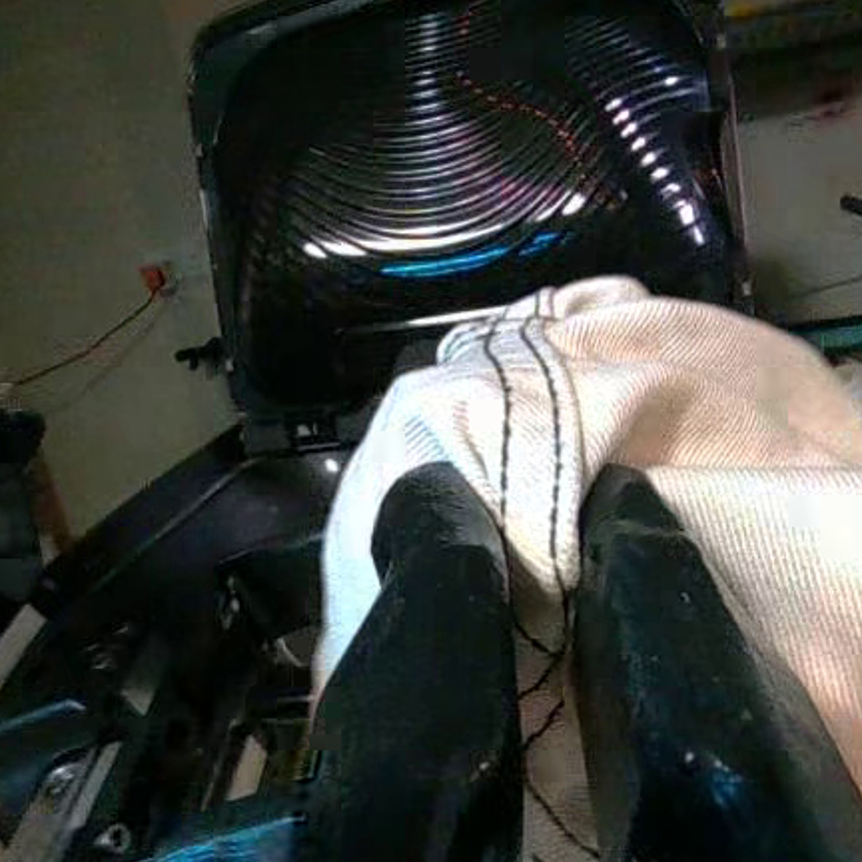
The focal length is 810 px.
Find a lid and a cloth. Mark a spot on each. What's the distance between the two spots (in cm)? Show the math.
Lid: at (422, 154), depth: about 63.2 cm
Cloth: at (857, 563), depth: about 9.0 cm
Offset across the image: about 26.0 cm
Depth offset = 63.2 - 9.0 = 54.2 cm
Total distance = sqrt(offset across the image^2 + depth offset^2) = sqrt(26.0^2 + 54.2^2) = 60.1 cm
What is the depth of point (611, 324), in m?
0.117
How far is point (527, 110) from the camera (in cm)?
60.8
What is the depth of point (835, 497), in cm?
9.2
